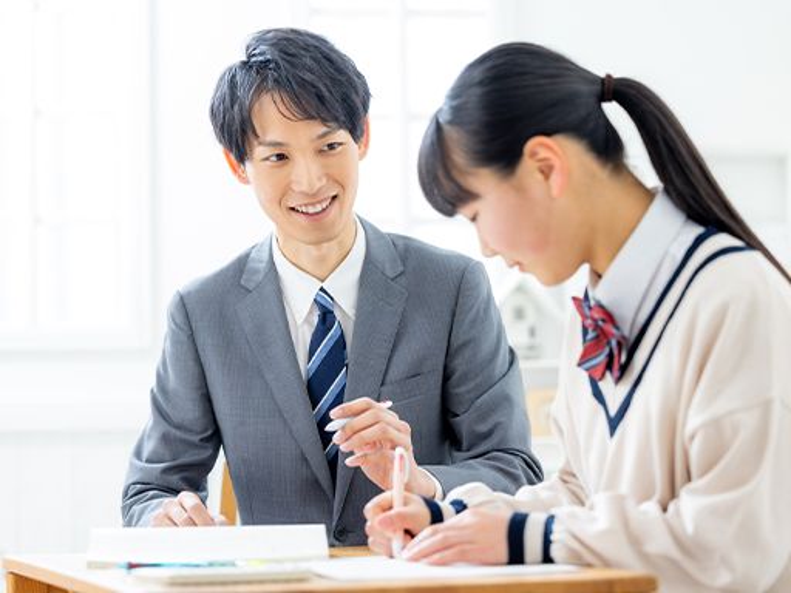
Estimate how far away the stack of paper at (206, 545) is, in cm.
189.8
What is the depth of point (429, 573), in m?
1.714
